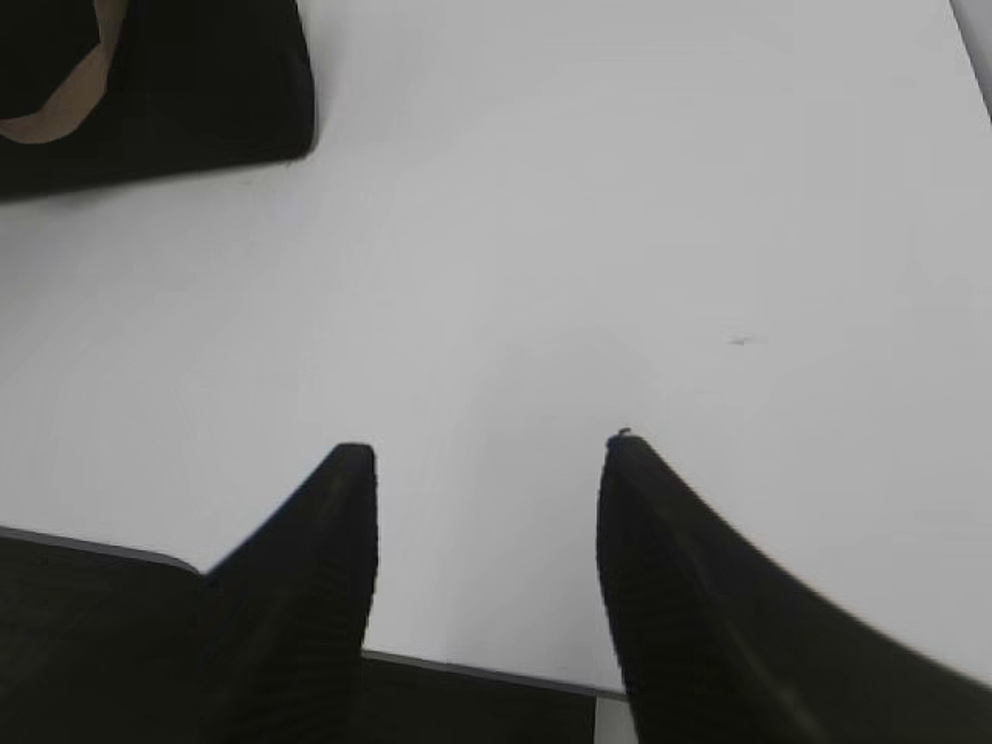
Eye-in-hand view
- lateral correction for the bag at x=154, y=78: Left
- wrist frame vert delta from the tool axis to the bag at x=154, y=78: 37 millimetres up
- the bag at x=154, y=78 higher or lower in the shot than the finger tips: Higher
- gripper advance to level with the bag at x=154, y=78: 293 millimetres
